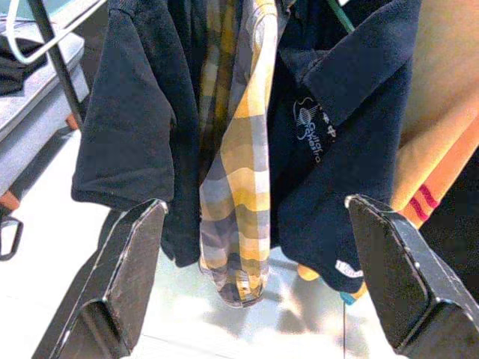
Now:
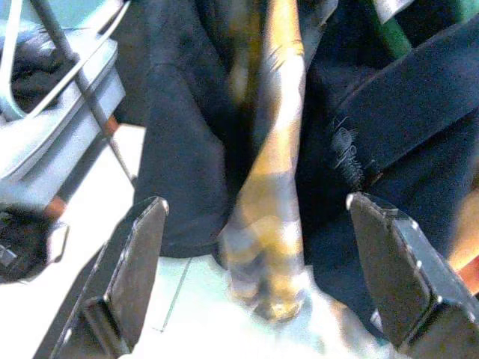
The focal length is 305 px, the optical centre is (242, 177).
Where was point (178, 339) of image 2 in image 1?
hidden
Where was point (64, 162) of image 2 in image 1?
[21, 154]
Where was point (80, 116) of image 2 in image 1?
[41, 108]
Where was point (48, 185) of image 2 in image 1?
[2, 177]
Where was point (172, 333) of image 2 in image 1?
hidden
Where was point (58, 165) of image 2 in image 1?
[14, 157]
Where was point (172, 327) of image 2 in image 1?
hidden
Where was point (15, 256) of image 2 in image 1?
out of view
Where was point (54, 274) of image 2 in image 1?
[1, 274]
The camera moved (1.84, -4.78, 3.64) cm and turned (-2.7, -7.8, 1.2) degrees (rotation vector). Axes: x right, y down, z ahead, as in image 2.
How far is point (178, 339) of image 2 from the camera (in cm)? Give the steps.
In image 1: hidden, so can't triangulate
Depth ≈ 78.1 cm
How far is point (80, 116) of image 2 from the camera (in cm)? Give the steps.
In image 1: (41, 108)
Lens distortion: small
Without the rotation = (41, 108) rotated by (2.7, 7.8, -1.2) degrees = (93, 102)
Parallax in y = 102 - 116 = -14 px
Pixels from centre = 102 - 177 = -75 px
Depth = (focal length · move down - pixels from centre · move ahead) / parallax = (305 · (-4.78) - (-75) · 3.64) / (-14) = (-1457.9 - (-273)) / (-14) = -1184.9 / (-14) = 84.6 cm
